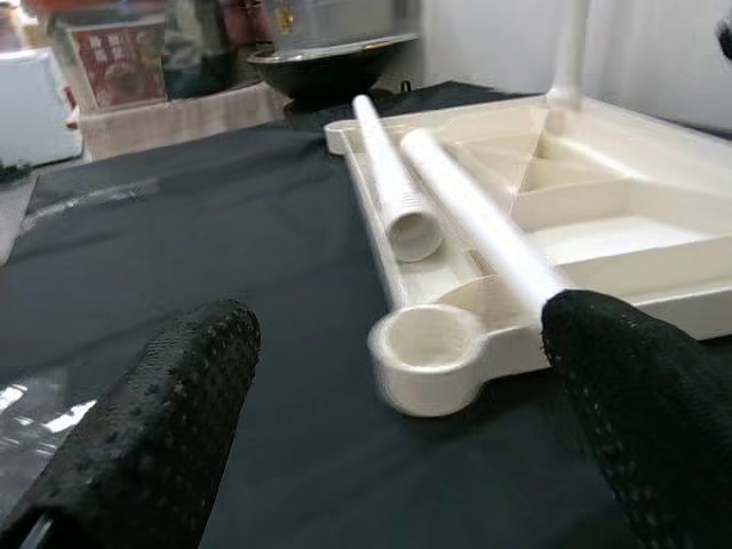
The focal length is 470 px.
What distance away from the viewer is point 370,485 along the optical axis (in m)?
0.205

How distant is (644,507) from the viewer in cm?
6.9

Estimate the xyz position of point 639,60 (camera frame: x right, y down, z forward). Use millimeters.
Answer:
(361, -286, 624)

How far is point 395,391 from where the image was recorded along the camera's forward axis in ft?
0.774

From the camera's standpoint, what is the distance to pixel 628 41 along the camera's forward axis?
62.8cm

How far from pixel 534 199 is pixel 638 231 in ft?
0.275

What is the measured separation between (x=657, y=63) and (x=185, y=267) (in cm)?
63.2

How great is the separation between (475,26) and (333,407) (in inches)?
32.72

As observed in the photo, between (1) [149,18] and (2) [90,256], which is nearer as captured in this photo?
(2) [90,256]

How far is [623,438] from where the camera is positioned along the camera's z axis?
2.90 inches

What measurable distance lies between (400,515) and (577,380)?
5.24 inches

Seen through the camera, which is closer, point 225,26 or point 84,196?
point 84,196

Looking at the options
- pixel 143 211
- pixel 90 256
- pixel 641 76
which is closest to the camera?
pixel 90 256

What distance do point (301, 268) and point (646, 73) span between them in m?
0.558

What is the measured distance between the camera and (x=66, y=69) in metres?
1.034

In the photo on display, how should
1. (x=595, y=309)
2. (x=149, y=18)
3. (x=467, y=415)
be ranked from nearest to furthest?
1. (x=595, y=309)
2. (x=467, y=415)
3. (x=149, y=18)

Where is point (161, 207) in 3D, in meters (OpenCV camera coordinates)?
(-0.234, -0.072, 0.517)

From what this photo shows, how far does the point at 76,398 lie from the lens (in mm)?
271

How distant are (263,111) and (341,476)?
1166mm

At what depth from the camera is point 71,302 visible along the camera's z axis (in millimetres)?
363

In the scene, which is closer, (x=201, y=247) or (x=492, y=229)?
(x=492, y=229)

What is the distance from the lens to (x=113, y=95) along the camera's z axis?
1.088 metres

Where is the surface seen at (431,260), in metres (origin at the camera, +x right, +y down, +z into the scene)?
(0.045, -0.009, 0.353)
